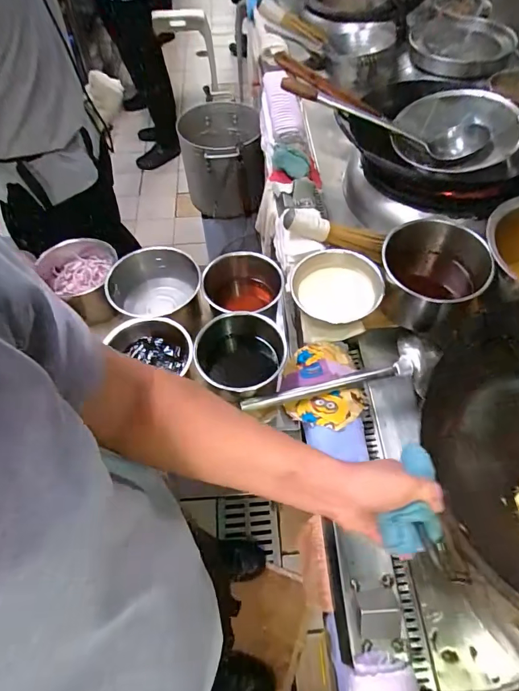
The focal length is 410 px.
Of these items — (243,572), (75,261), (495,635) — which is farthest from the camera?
(243,572)

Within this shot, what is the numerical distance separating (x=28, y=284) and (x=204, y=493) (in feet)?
3.623

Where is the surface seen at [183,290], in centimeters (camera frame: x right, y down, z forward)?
(-15.7, -11.4, 85.2)

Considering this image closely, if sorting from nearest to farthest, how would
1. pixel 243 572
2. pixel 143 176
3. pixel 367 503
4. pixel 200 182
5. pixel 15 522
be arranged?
pixel 15 522 → pixel 367 503 → pixel 243 572 → pixel 200 182 → pixel 143 176

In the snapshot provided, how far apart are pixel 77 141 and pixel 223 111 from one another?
70.1cm

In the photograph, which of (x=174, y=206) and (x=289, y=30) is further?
(x=174, y=206)

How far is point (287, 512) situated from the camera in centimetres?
135.3

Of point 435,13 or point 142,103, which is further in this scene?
point 142,103

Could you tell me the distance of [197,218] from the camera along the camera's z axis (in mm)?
2032

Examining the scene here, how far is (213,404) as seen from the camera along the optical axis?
40.5cm

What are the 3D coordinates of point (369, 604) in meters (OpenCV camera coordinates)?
(0.148, 0.349, 0.547)

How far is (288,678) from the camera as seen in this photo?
1152mm

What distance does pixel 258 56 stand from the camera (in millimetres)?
1400

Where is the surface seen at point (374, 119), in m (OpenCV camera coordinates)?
(0.286, -0.564, 1.012)

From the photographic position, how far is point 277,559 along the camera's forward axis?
1.308 meters

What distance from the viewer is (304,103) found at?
1.216m

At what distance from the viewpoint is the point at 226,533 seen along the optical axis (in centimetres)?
135.4

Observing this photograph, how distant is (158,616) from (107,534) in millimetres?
90

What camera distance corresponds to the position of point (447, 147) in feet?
3.407

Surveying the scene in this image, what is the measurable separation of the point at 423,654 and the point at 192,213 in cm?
192.1

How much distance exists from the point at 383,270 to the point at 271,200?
0.416 m

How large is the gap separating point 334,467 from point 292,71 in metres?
0.934

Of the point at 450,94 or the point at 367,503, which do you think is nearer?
the point at 367,503
